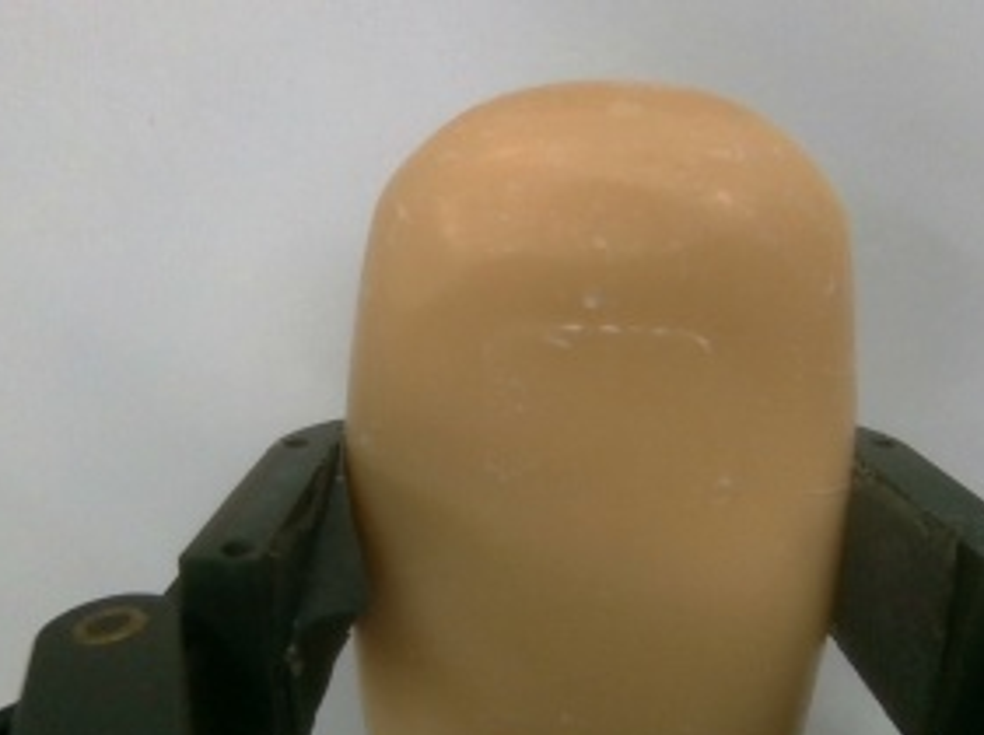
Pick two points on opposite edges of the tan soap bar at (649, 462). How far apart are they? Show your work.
Physical size ≈ 5.5 cm
Edge pixels: (351, 462), (849, 462)
Size in the image = 849 − 351 = 498 px
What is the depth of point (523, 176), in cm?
7.5
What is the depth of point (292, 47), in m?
0.146
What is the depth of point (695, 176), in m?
0.074
